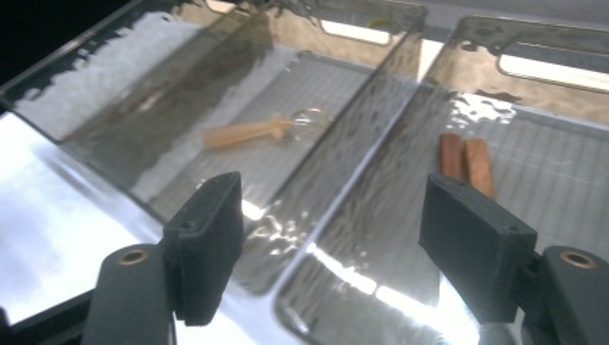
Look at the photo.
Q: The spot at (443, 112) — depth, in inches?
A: Its depth is about 11.3 in.
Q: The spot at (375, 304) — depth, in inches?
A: Its depth is about 8.1 in.
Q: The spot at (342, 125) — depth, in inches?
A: Its depth is about 8.4 in.
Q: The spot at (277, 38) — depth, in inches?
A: Its depth is about 14.4 in.
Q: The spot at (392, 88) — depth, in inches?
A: Its depth is about 10.4 in.
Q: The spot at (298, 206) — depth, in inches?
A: Its depth is about 8.1 in.
